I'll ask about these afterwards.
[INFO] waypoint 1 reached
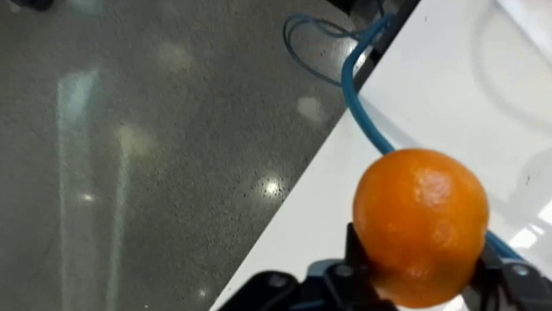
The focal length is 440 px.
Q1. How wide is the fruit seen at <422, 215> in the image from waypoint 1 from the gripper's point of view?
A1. 45 mm.

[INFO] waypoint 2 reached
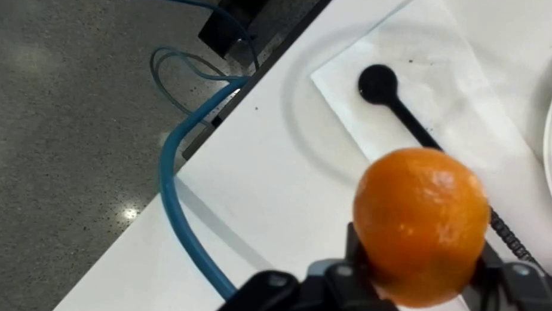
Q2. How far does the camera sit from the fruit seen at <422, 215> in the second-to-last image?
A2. 142 mm.

